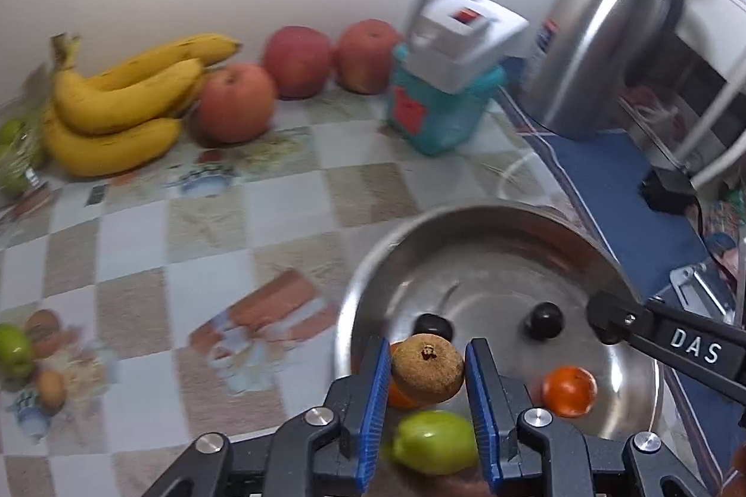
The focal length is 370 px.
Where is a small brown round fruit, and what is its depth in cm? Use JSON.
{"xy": [428, 366], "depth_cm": 11.6}
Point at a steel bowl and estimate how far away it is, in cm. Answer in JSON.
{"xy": [626, 285], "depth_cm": 25.9}
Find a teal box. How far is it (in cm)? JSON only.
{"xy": [441, 112], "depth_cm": 28.4}
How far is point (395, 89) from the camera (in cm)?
30.0
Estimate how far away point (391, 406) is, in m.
0.202
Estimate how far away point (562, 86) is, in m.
0.366
